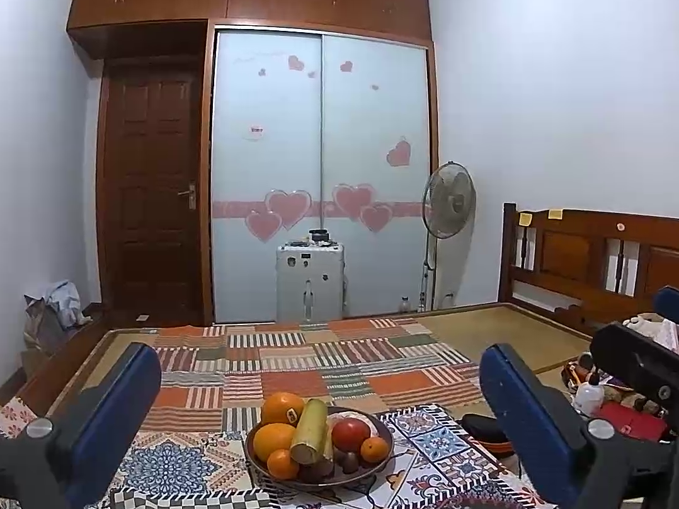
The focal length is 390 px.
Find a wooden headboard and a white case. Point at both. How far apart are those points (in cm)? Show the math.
Wooden headboard: pixel (574, 254), depth ≈ 141.0 cm
White case: pixel (308, 274), depth ≈ 208.1 cm
Difference across the image ≈ 116.2 cm
Depth difference = 208.1 − 141.0 = 67.1 cm
Total distance = √(difference across the image² + depth difference²) = √(116.2² + 67.1²) = 134.2 cm
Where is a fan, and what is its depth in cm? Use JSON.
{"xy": [448, 203], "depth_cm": 206.8}
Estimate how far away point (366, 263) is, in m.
2.550
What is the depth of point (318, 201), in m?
2.457
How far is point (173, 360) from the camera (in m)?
1.193
